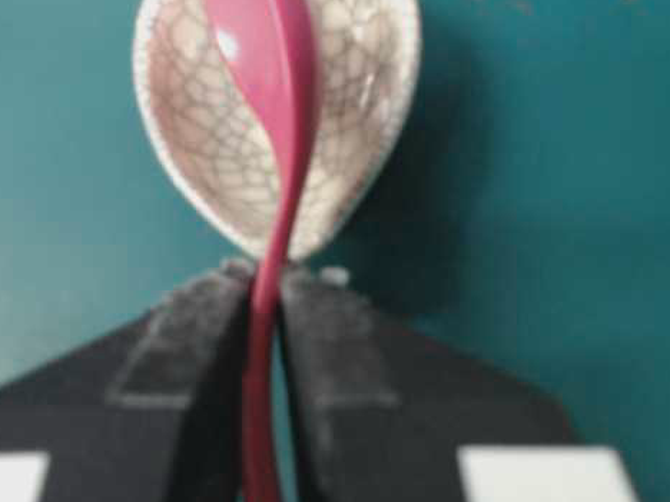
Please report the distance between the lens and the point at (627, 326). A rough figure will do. ~8 in
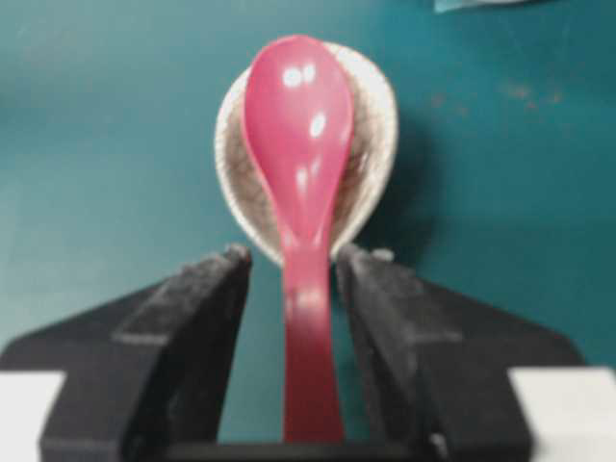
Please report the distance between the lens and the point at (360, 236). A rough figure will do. ~9 in
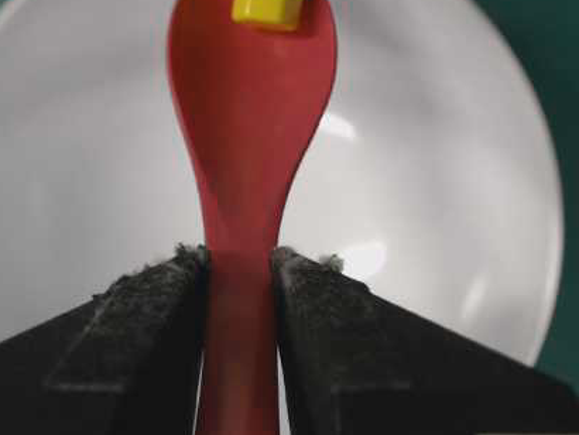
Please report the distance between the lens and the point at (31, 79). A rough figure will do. ~9 in
